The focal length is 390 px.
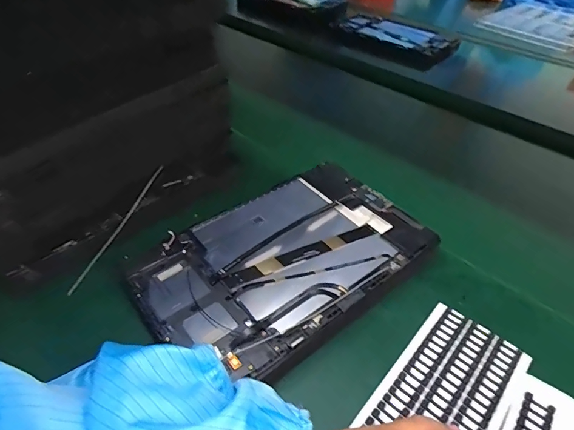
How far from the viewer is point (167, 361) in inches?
8.64

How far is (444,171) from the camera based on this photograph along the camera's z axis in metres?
1.369

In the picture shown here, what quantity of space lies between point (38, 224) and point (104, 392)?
17.6 cm

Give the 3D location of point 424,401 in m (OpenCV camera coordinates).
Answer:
(0.095, 0.129, 0.272)

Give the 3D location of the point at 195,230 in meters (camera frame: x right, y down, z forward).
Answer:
(-0.082, 0.014, 0.353)

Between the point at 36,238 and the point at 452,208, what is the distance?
1.364 metres

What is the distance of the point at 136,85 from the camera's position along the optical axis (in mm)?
322

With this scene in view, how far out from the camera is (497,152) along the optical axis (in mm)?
1239

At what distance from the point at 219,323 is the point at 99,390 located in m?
0.099

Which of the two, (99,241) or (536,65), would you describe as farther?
(536,65)

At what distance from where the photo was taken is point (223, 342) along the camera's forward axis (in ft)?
0.897

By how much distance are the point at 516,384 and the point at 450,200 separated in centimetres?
122.3

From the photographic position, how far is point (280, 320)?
288 mm

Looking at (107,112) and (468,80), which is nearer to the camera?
(107,112)

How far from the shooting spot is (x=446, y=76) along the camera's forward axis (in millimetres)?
1383

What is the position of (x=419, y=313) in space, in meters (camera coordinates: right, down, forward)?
(0.115, 0.085, 0.341)

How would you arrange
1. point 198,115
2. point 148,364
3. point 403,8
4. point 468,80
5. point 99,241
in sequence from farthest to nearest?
point 468,80 → point 403,8 → point 198,115 → point 99,241 → point 148,364

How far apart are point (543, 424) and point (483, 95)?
1.363 m

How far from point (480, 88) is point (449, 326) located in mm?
1306

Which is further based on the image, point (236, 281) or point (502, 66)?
point (502, 66)

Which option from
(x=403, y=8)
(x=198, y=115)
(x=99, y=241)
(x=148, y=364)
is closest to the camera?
(x=148, y=364)

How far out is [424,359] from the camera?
0.294m

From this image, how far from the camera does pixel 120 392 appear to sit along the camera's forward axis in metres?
0.196
